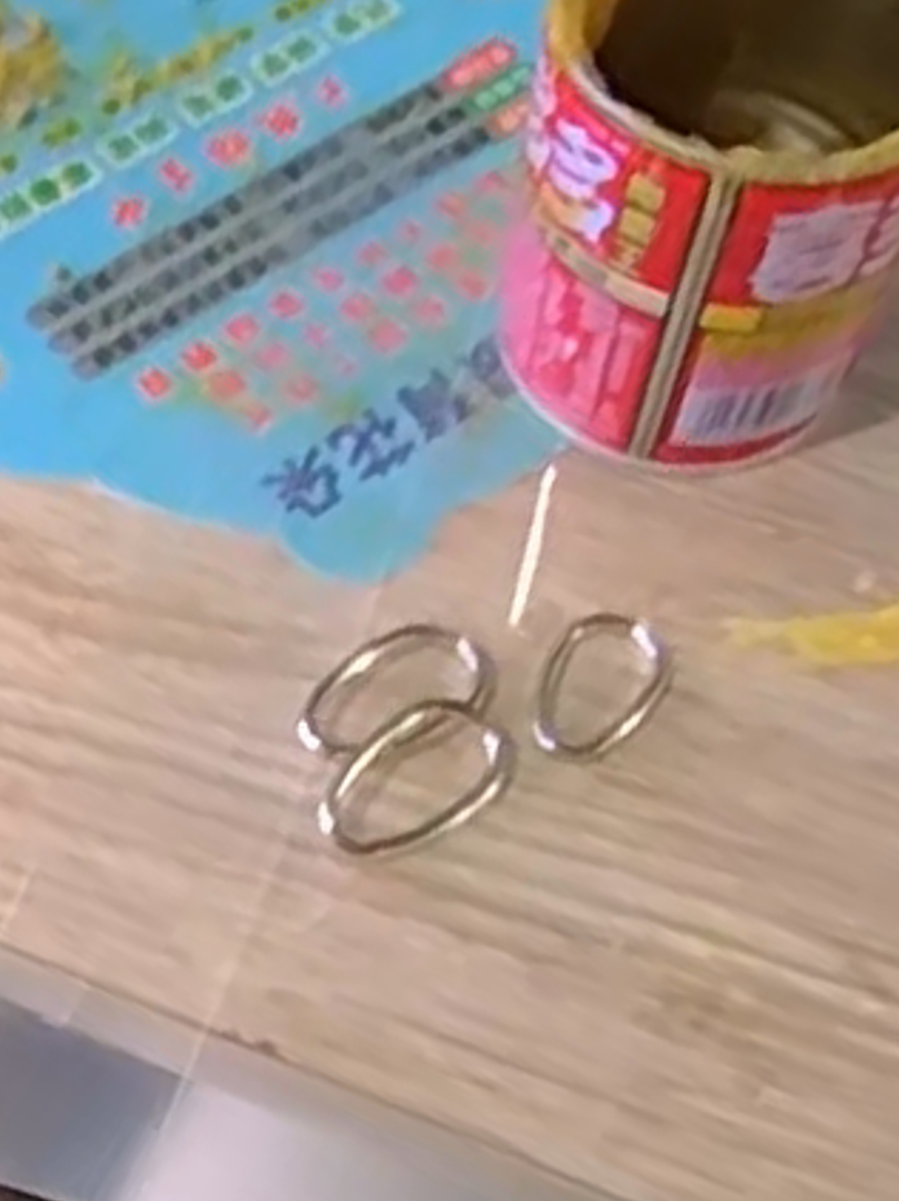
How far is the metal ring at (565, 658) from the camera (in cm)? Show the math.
Edges: (594, 612), (594, 761)
Physical size ≈ 2.5 cm
Size in pixels = 761 − 612 = 149 px
Focal length ≈ 1780 px
Depth = focal length × physical size ÷ size in pixels = 1780 × 2.5 ÷ 149 = 29.9 cm
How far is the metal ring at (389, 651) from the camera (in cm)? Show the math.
Edges: (296, 728), (492, 659)
Physical size ≈ 3.4 cm
Size in pixels = √((492 − 296)² + (728 − 659)²) = 208 px
Depth = focal length × physical size ÷ size in pixels = 1780 × 3.4 ÷ 208 = 29.1 cm
